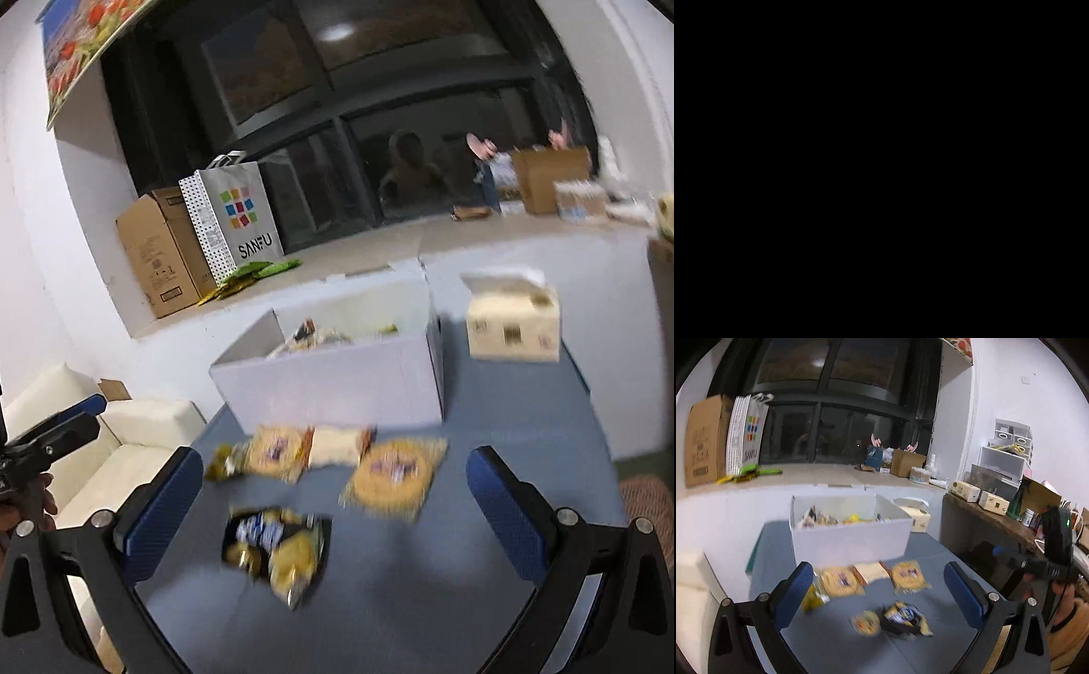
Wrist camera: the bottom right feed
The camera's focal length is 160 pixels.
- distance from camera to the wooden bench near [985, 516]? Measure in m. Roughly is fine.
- About 0.60 m.
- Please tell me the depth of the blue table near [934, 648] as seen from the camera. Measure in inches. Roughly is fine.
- About 8 in.
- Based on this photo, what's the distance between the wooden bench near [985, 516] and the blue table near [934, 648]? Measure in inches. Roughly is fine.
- About 24 in.
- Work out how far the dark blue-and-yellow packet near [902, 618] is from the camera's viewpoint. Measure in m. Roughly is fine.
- About 0.21 m.
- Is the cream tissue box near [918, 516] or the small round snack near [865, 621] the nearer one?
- The small round snack.
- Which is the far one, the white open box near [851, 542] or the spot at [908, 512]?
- The spot at [908, 512].
